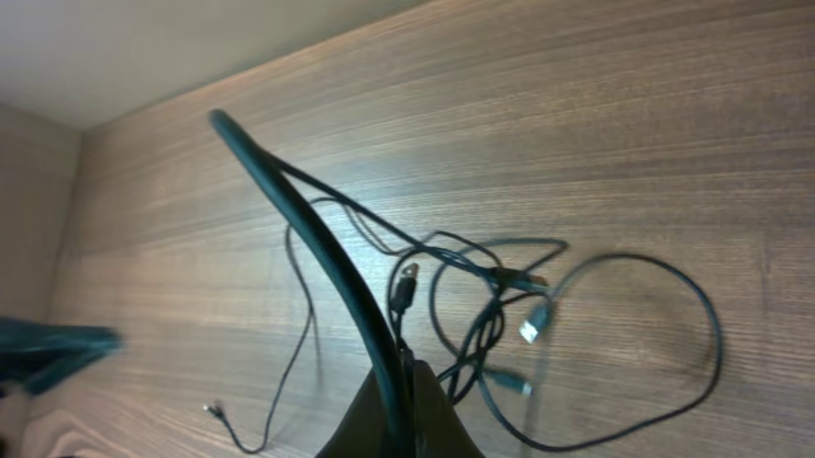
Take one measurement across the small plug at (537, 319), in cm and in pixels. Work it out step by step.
Real span ≈ 3.4 cm
Edge pixels: (523, 336), (550, 307)
Span in the image = √((550 - 523)² + (336 - 307)²) = 40 px
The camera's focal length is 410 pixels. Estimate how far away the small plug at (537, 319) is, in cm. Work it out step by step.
Distance from the camera = focal length × real span / span in the image = 410 × 3.4 / 40 = 34.9 cm
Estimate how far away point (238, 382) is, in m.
0.515
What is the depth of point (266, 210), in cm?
54.6
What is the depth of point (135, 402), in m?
0.616
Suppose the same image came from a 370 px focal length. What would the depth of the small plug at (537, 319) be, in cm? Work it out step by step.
Distance from the camera = focal length × real span / span in the image = 370 × 3.4 / 40 = 31.4 cm
